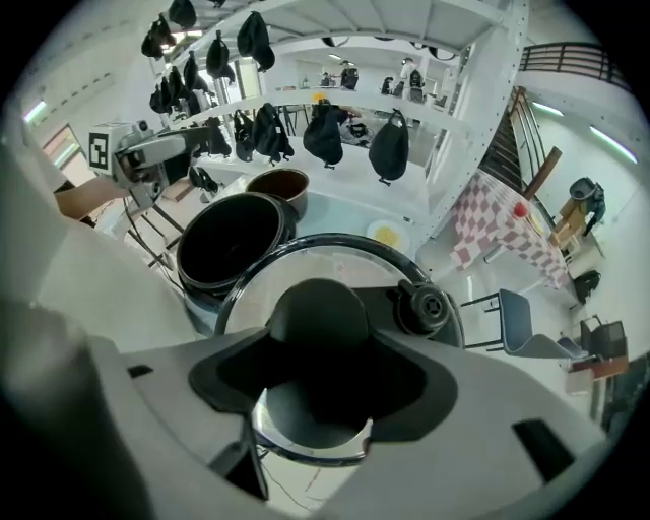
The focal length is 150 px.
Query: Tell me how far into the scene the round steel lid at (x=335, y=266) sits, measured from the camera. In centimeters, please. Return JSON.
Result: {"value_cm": 14.7}
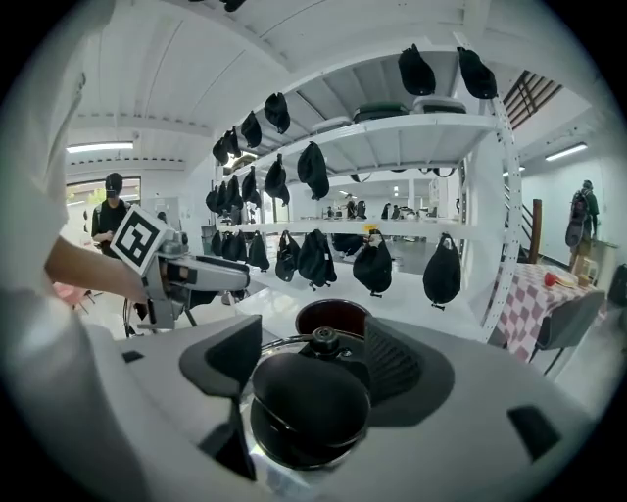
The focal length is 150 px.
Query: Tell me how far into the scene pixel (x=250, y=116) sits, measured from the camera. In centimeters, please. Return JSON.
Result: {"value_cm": 74.8}
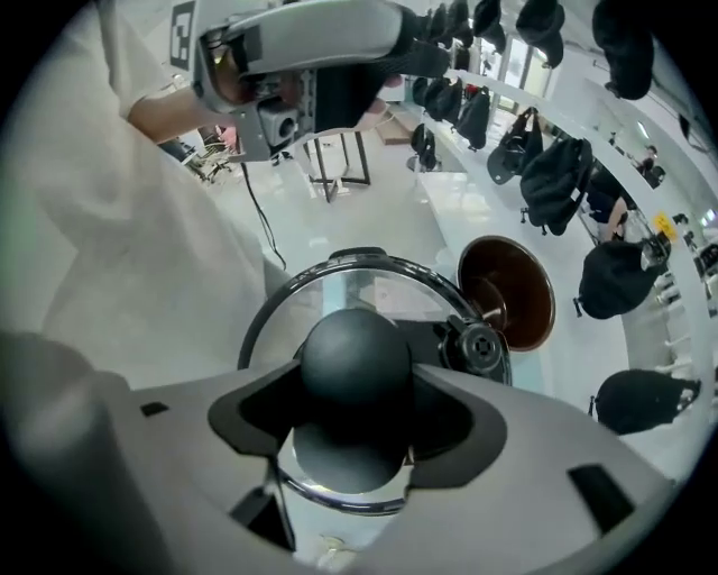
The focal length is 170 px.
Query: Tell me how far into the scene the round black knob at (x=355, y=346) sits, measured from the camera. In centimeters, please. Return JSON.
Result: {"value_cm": 9.6}
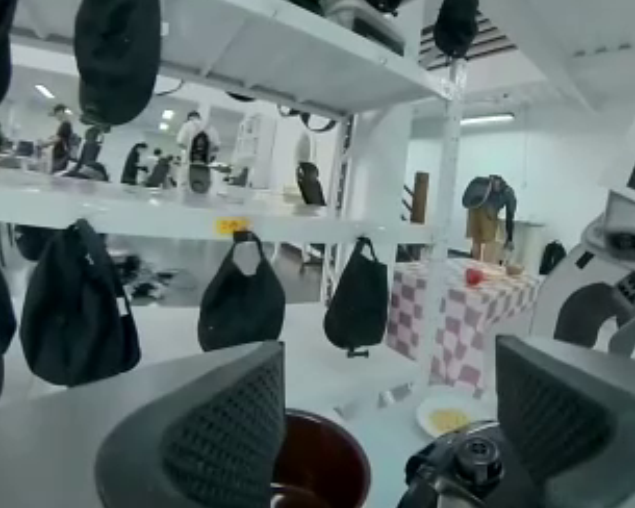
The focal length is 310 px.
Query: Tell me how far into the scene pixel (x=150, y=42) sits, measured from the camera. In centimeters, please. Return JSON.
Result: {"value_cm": 38.8}
